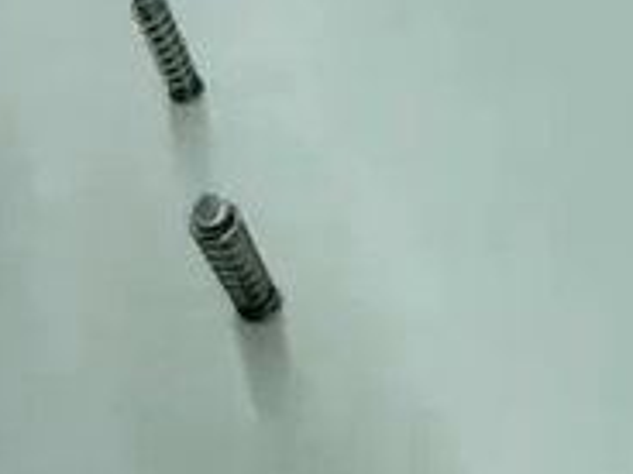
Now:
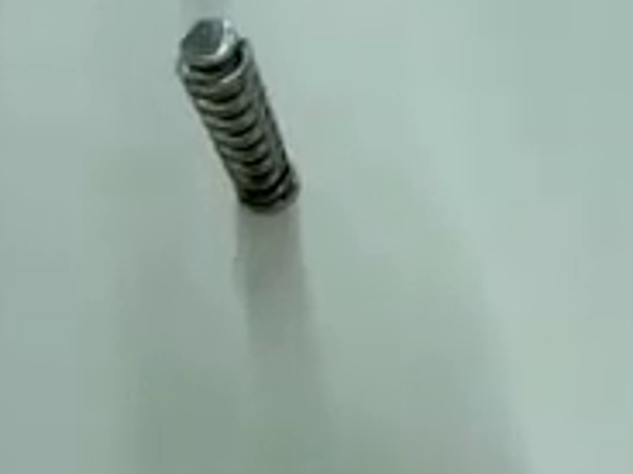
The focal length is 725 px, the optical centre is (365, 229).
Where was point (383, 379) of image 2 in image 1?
[359, 439]
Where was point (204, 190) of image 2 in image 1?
[211, 311]
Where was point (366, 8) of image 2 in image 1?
[320, 154]
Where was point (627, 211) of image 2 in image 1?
[533, 294]
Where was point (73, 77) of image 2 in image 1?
[94, 226]
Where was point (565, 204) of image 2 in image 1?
[485, 295]
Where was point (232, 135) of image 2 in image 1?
[230, 271]
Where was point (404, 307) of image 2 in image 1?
[369, 385]
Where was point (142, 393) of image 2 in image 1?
[181, 467]
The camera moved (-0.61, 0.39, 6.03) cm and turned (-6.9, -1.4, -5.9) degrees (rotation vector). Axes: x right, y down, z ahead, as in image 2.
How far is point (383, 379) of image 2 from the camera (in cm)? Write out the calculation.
In image 1: (359, 439)
Lens distortion: too large to triangulate
Depth by eye ≈ 16.2 cm
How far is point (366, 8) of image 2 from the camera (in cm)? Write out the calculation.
In image 1: (320, 154)
Lens distortion: too large to triangulate
Depth by eye ≈ 21.4 cm
